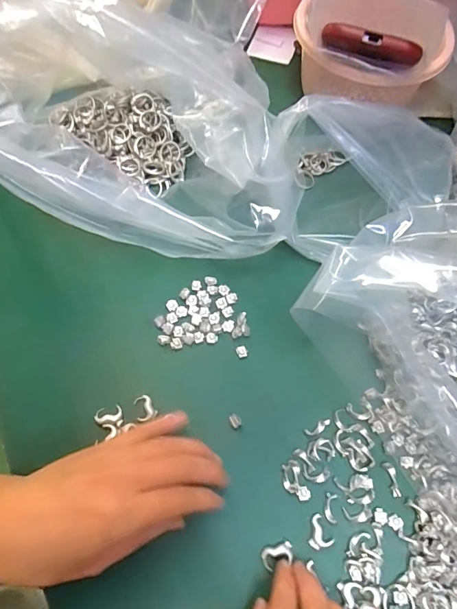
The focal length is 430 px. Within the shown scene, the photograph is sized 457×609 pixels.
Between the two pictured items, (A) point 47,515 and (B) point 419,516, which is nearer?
(A) point 47,515

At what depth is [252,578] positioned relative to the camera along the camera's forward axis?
0.279m

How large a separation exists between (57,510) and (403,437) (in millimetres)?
241

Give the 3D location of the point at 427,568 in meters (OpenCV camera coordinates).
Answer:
(0.129, 0.172, 0.279)

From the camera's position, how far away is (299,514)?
296mm

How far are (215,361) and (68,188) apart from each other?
0.547ft

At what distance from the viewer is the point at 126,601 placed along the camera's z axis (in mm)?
268

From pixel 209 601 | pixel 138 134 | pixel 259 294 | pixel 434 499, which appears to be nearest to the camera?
pixel 209 601

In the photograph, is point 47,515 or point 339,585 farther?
point 339,585

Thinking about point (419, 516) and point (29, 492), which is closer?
point (29, 492)

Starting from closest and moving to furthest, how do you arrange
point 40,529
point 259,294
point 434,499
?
point 40,529, point 434,499, point 259,294

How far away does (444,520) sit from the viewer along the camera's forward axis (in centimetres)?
29.4

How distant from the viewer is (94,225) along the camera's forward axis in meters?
0.297

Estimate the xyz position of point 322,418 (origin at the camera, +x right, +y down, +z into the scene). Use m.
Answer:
(0.071, 0.086, 0.324)

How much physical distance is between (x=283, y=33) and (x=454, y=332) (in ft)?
1.317

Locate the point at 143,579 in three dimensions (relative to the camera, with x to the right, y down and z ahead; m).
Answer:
(-0.055, 0.176, 0.274)

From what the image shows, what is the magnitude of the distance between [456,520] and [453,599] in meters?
0.047

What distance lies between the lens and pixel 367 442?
0.319 meters

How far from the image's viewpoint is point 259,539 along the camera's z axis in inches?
11.40

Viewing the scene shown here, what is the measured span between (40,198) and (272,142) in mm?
165

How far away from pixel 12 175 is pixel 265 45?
37.4cm

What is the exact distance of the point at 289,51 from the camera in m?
0.511

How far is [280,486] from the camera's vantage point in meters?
0.304
